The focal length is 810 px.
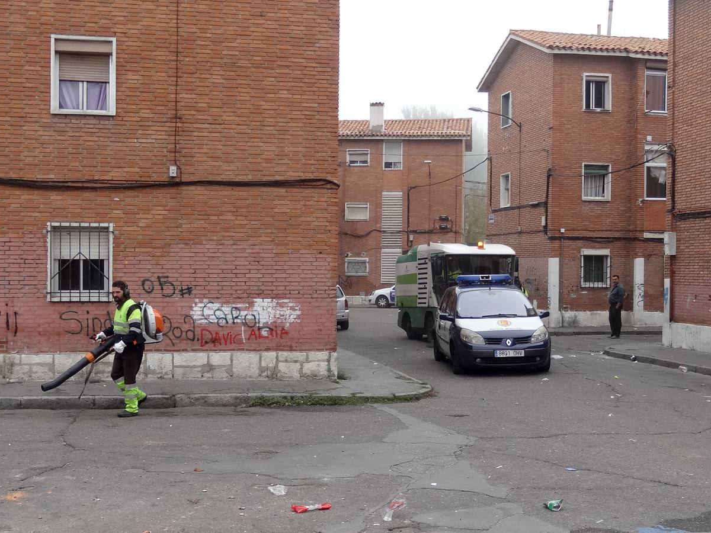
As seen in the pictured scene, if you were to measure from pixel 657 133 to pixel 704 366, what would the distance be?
14.6 metres

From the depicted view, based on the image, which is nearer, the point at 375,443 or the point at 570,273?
the point at 375,443

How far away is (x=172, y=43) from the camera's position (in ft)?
42.0

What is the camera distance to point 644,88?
2785 cm

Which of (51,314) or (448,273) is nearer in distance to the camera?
(51,314)

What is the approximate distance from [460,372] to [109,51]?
8.12m

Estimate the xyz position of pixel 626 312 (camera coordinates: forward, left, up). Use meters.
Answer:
(28.36, -9.44, -1.60)

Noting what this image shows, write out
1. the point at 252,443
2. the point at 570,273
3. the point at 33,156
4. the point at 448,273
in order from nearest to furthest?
1. the point at 252,443
2. the point at 33,156
3. the point at 448,273
4. the point at 570,273

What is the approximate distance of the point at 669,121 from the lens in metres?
20.2

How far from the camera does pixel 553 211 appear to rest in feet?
90.3

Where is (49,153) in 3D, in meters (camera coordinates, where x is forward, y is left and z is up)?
(12.51, 4.72, 1.75)

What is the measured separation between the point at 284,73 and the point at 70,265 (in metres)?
4.55

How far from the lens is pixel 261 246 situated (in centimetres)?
1298

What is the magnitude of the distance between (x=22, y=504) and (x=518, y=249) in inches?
1017

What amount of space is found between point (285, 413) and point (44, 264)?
474 cm

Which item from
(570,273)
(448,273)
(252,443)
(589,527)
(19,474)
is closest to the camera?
(589,527)

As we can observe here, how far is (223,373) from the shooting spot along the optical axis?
1283 centimetres

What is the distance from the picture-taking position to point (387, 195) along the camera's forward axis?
1831 inches

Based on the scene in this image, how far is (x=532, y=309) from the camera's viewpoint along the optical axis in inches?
604

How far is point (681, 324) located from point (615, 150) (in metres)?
10.2

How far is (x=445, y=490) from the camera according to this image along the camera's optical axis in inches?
259

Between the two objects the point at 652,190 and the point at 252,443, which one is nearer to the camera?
the point at 252,443

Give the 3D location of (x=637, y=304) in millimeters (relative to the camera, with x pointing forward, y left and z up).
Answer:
(28206, -9753, -1303)
